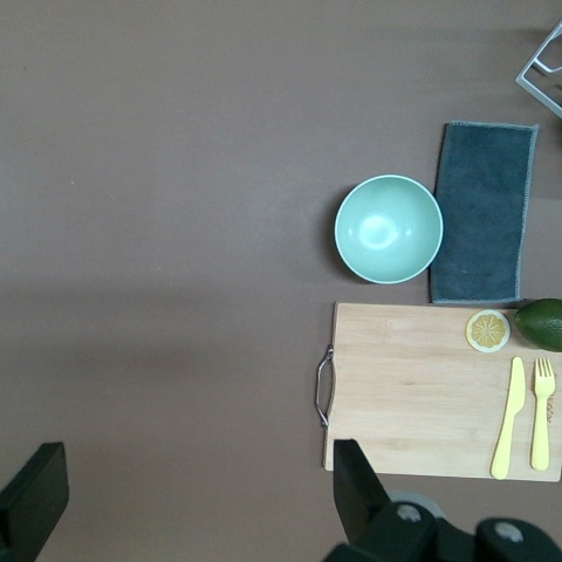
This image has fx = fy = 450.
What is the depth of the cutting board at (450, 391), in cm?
63.1
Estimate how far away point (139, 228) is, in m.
0.608
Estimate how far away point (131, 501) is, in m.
0.647
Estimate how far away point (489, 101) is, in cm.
58.5
